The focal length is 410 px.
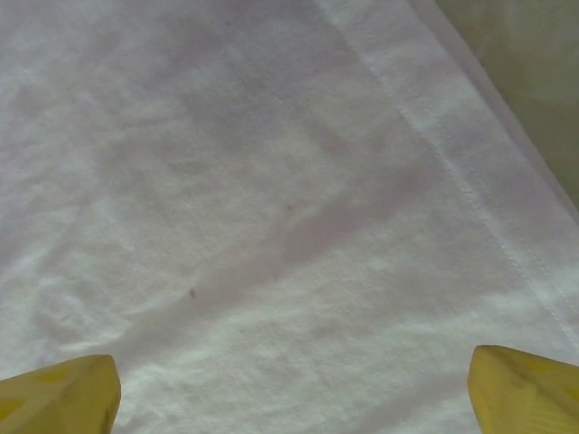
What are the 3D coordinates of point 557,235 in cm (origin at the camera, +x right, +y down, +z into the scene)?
(8.5, 0.6, 12.8)

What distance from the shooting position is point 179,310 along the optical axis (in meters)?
0.172

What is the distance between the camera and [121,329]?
183 millimetres

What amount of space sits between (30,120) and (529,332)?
0.210 metres

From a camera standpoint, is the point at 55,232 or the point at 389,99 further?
the point at 55,232

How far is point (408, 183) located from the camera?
0.447 ft

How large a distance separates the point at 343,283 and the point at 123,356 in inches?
4.33

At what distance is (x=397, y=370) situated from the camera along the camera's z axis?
0.153 m

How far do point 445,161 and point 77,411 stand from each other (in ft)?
0.394

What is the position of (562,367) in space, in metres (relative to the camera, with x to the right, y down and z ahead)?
(0.052, 0.029, 0.078)

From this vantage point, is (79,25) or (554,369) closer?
(554,369)

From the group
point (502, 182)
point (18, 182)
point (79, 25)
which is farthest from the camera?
point (18, 182)

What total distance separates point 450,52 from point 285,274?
0.310 feet

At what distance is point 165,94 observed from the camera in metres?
0.151

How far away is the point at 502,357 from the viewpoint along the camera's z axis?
0.272 ft

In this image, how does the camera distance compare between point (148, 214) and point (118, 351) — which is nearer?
point (148, 214)

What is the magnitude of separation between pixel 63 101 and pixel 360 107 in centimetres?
12.0

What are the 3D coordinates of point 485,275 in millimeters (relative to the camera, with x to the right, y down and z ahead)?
(66, 20, 137)

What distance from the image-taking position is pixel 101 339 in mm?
187

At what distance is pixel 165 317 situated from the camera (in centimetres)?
17.5

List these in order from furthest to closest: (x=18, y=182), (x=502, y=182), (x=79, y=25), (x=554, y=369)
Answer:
(x=18, y=182) → (x=79, y=25) → (x=502, y=182) → (x=554, y=369)

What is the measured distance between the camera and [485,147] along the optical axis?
128mm

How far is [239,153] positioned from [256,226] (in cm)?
2.8
